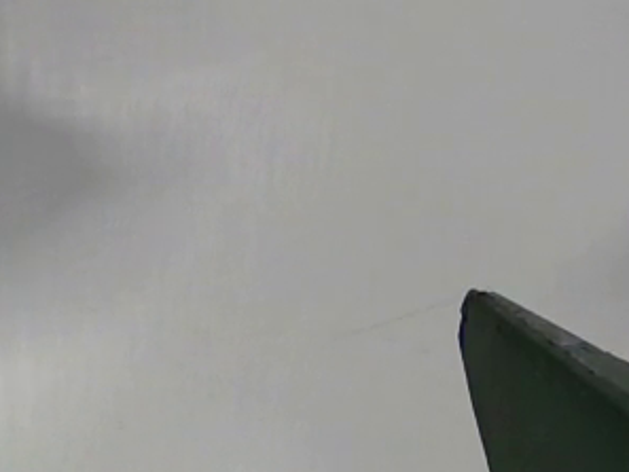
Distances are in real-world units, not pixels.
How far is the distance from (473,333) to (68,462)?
100mm

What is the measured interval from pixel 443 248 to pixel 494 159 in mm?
34

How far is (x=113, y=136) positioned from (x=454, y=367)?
0.535 feet

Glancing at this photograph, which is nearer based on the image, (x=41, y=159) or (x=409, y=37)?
(x=41, y=159)

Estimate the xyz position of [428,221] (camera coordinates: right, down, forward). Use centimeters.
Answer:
(3.4, -0.5, 26.3)

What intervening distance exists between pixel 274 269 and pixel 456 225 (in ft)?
0.251

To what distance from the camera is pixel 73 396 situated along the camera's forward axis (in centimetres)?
18.7

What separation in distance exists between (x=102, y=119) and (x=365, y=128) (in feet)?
0.271

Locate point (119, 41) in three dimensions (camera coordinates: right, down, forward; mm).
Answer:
(-40, -40, 170)

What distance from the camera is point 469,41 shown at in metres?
0.252

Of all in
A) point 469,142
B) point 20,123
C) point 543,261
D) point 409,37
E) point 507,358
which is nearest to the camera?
point 507,358

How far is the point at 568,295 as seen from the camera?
1.116 feet

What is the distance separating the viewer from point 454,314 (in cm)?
28.7

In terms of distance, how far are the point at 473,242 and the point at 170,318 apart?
120 mm

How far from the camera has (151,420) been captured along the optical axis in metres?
0.207

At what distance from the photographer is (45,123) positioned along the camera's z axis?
6.44 inches

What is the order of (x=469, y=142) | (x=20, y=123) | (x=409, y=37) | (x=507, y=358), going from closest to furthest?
(x=507, y=358) < (x=20, y=123) < (x=409, y=37) < (x=469, y=142)

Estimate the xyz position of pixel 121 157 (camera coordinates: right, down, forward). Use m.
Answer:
(-0.042, -0.017, 0.179)

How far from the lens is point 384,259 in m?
0.253

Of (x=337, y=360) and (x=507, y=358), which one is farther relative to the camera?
(x=337, y=360)

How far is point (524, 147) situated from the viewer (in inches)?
11.38

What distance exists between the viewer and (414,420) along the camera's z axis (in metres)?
0.287

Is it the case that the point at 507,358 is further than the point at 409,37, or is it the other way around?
the point at 409,37
